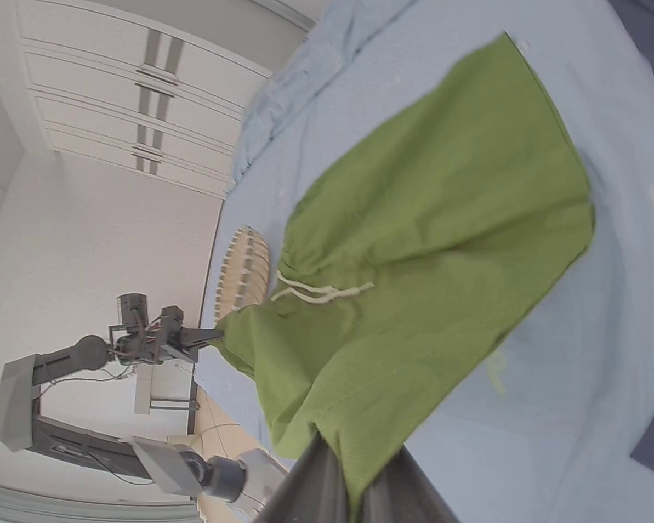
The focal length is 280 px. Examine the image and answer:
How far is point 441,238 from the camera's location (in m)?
0.260

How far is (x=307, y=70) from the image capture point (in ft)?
2.403

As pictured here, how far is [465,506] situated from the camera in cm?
18.6

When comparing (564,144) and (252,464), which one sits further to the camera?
(252,464)

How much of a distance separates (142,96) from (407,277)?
1.908m

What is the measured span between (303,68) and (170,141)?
5.057 ft

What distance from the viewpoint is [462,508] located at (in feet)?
0.612

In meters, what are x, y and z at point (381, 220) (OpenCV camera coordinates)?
(0.068, -0.052, 0.350)

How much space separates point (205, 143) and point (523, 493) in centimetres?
223.5

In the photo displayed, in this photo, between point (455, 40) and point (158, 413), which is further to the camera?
point (158, 413)

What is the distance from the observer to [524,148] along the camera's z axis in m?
0.223

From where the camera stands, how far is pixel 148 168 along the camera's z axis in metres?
2.162

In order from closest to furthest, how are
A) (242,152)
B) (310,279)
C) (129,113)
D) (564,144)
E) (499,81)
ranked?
(564,144) → (499,81) → (310,279) → (242,152) → (129,113)

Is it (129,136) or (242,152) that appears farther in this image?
(129,136)

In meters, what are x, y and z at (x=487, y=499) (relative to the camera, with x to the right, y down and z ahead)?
(0.137, 0.205, 0.174)

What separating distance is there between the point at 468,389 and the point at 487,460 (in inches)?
2.62

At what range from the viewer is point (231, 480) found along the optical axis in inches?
17.07

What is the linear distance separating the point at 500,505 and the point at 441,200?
0.950 ft

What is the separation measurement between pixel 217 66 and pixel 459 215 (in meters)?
1.531

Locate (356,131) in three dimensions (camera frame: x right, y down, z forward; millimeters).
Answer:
(52, -245, 508)

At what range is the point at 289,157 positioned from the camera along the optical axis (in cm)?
77.4

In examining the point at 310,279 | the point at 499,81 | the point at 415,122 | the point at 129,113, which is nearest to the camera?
the point at 499,81

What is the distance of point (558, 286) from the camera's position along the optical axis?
0.182 m
